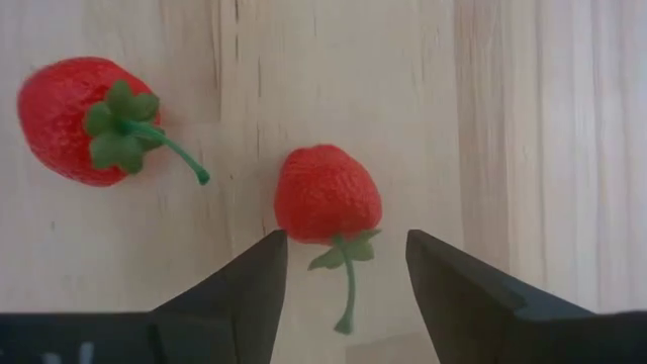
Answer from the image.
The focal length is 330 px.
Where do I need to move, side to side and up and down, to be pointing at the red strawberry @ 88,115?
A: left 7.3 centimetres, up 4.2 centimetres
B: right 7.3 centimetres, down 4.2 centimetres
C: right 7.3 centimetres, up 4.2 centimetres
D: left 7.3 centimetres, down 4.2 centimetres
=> A
